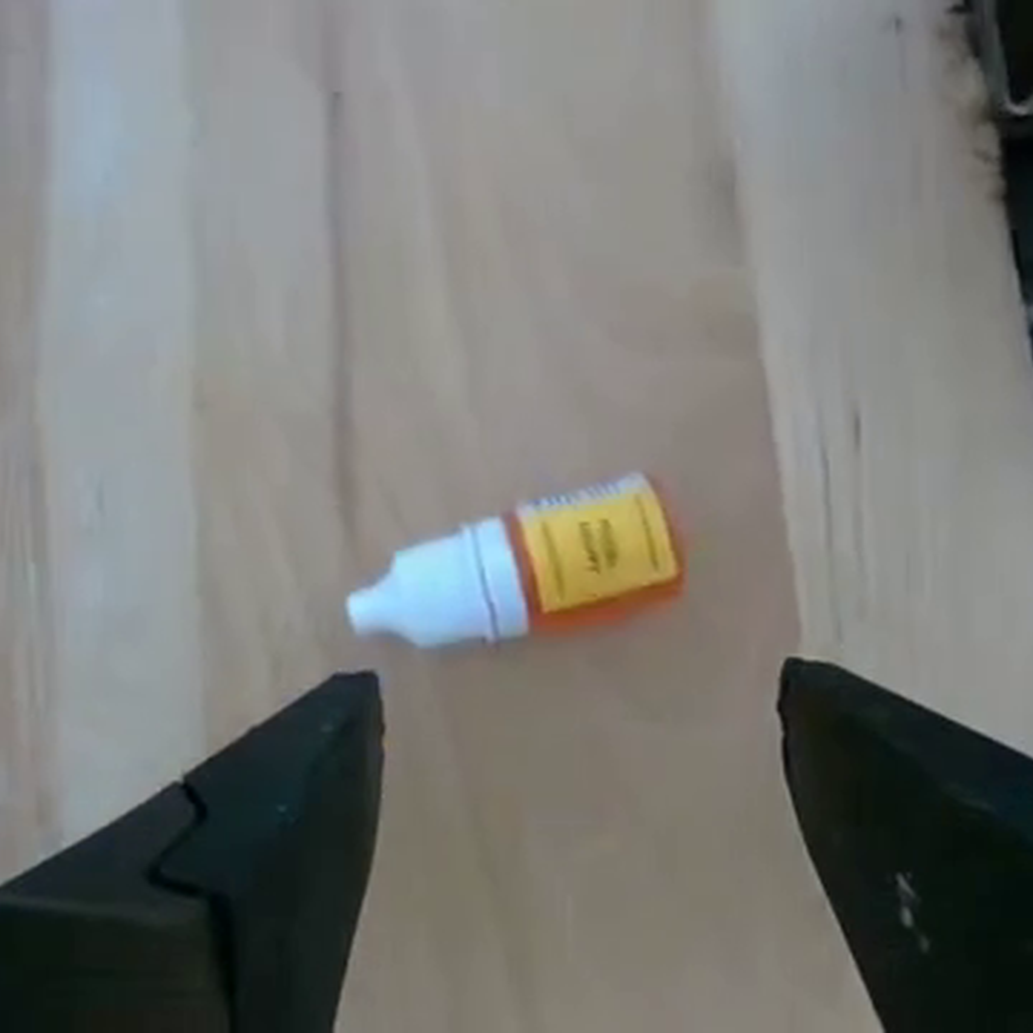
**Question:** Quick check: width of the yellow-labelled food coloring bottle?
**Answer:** Approximately 1.7 cm.

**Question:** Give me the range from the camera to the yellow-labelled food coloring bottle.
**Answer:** Approximately 13.0 cm.

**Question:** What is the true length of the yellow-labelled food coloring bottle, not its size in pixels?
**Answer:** Looks like 5.0 cm.

